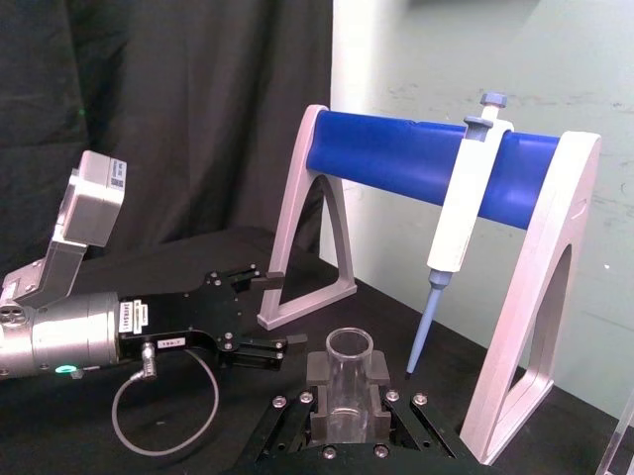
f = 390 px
[request] Estimate, in the real 3D scene, the distance from pixel (299, 286) to pixel (482, 332).
[reply] ~44.9 cm.
[request] From where this photo was taken, how far away is pixel (299, 286)?
[reply] ~61.6 cm.
[request] Camera-wise, pixel (393, 352) or pixel (482, 332), which is closer?
[reply] Pixel (393, 352).
[request] For this image, is the camera closer to pixel (532, 149) or not, when compared with pixel (573, 342)? Answer yes or no.
[reply] Yes.
[request] what's the real distance pixel (393, 352) to pixel (573, 342)
[reply] ~42.4 cm.
[request] camera to pixel (482, 452) distance pls
[reply] ~30.9 cm.
